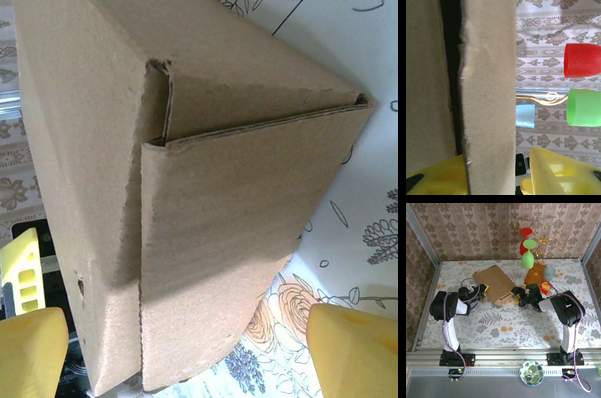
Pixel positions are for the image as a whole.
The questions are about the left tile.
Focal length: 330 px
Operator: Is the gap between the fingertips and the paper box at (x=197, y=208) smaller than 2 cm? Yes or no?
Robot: no
